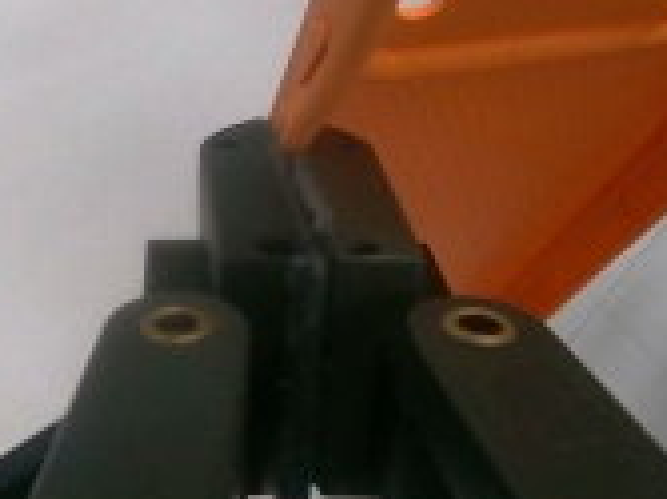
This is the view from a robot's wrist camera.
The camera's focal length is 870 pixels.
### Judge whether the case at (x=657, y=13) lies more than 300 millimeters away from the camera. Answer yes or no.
no

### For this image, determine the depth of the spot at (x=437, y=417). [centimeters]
7.4

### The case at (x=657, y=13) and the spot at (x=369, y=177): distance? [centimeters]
5.5

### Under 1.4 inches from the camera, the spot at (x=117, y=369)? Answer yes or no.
no

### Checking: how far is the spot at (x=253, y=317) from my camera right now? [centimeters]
9.1

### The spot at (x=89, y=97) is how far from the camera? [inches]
11.3

